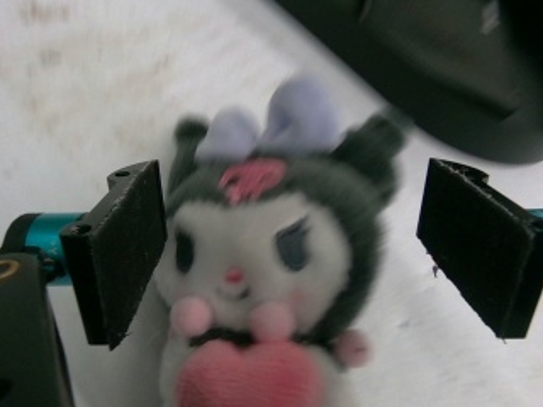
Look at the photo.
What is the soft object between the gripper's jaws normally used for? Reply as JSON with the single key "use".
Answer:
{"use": "playing with, cuddling or decoration"}
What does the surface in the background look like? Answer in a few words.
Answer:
A whitish surface with faint marks
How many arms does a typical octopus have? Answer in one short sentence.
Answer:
A typical octopus has eight arms.
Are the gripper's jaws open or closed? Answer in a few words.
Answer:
Open, spread apart
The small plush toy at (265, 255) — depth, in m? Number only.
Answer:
0.103
